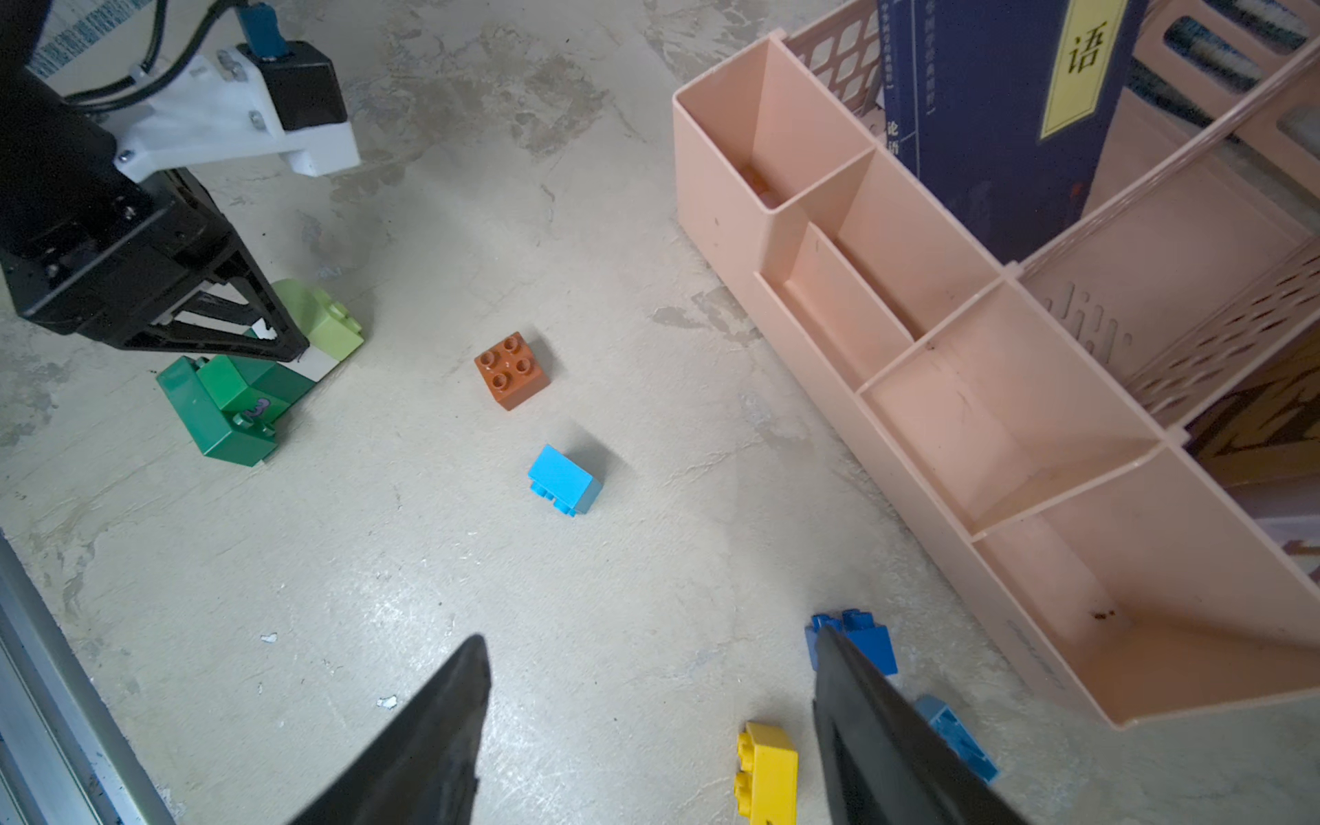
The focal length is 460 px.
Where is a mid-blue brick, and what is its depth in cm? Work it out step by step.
Pixel: (561, 482)
Endpoints: (534, 463), (591, 504)
Apparent size = sqrt((591 - 534)^2 + (504 - 463)^2) = 70 px
Real size: about 3.7 cm
Depth = focal length * real size / apparent size = 460 * 3.7 / 70 = 24.3 cm
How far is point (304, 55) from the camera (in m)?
0.208
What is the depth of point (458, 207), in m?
0.340
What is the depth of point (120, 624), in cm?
26.8
